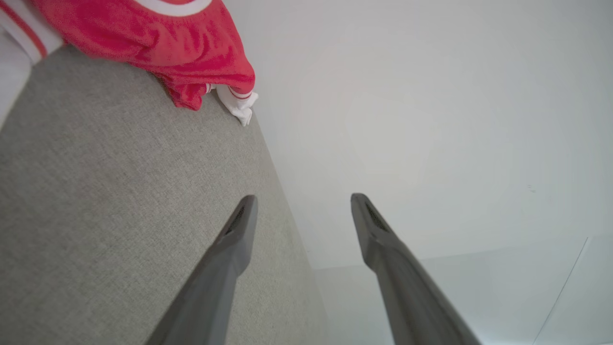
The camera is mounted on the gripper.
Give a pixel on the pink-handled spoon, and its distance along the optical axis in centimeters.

not visible

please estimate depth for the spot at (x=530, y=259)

about 71.7 cm

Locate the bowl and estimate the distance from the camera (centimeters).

not in frame

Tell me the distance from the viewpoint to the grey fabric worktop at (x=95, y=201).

about 13.3 cm

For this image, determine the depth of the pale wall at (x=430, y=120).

about 53.3 cm

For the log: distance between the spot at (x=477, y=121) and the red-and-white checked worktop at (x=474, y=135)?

red-and-white checked worktop not visible

